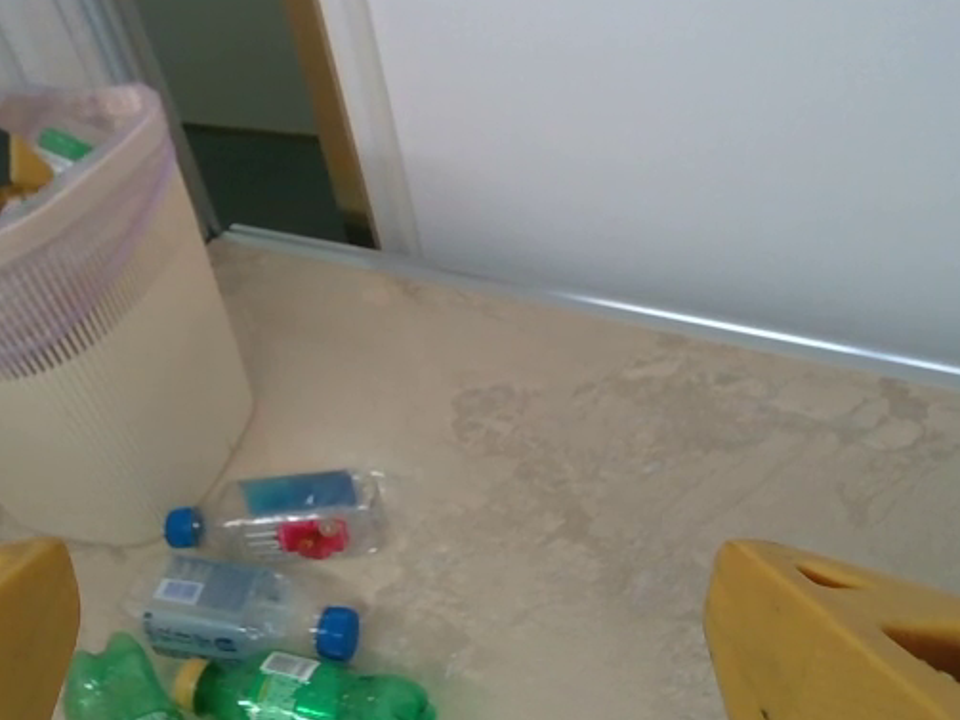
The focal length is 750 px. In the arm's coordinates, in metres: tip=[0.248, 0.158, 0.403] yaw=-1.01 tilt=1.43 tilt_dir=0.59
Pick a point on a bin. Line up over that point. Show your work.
Bin: pixel (67, 367)
Going straight down, the gripper lands: below the picture
Offset right in the picture ≈ -0.247 m
Offset up in the picture ≈ 0.303 m
Picture right, in the arm's axes = (cos(yaw), sin(yaw)) = (cos(-1.01), sin(-1.01)) = (0.532, -0.847)
Picture up, in the arm's axes = (-sin(yaw), cos(yaw)) = (0.847, 0.532)
Move = offset right · picture right + offset up · picture up = -0.247 · (0.532, -0.847) + 0.303 · (0.847, 0.532) = (0.125, 0.370) m
Target = tip + move = (0.248, 0.158) + (0.125, 0.370) = (0.373, 0.528) m
Length of the move = √(0.125² + 0.370²) = 0.391 m
Already lined up (within 0.02 m)? 0.391 ≥ 0.02, so no
